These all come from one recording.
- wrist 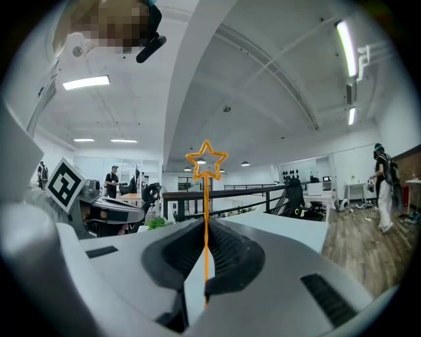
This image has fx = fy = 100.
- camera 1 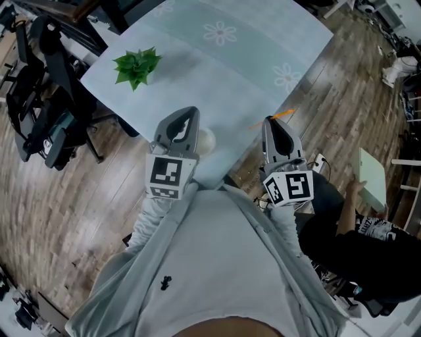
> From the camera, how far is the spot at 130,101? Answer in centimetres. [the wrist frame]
225 cm
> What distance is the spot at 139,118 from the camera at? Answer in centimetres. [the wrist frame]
304 cm
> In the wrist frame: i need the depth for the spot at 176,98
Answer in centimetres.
106 cm
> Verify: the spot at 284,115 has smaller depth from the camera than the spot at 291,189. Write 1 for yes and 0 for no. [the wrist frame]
0
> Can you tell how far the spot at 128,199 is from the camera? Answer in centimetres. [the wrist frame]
168 cm
